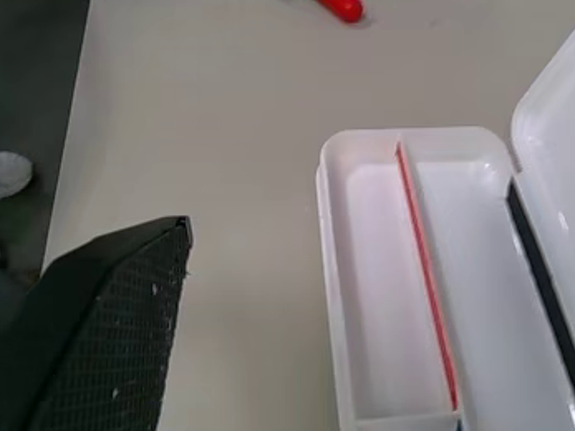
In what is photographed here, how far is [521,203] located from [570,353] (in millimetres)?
68

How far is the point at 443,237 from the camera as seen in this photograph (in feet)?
0.899

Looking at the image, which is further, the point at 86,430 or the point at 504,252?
the point at 504,252

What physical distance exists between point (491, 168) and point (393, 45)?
11.0 cm

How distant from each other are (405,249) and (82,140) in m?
0.167

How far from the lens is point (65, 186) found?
0.309m

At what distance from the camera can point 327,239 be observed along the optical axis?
10.35 inches

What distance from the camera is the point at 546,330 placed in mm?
244

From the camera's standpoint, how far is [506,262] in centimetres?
26.5

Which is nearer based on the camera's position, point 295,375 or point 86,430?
point 86,430

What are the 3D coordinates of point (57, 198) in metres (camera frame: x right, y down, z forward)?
(-0.102, -0.008, 0.305)

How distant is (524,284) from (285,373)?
0.102 metres

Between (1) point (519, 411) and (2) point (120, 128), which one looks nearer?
(1) point (519, 411)

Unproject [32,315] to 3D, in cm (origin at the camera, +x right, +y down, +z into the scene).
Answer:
(-2.6, 1.0, 6.9)

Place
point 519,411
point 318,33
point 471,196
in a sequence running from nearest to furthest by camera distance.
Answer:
point 519,411, point 471,196, point 318,33

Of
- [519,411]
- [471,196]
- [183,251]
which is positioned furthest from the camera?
[471,196]

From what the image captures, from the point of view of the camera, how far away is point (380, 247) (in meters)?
0.271

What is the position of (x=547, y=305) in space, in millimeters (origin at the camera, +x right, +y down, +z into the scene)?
(102, 36, 248)

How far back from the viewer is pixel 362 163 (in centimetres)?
30.3

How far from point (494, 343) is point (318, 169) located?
4.16 inches

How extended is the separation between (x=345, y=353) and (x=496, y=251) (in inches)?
3.31

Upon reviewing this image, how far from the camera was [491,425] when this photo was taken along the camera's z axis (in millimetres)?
220

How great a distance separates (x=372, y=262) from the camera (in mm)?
266
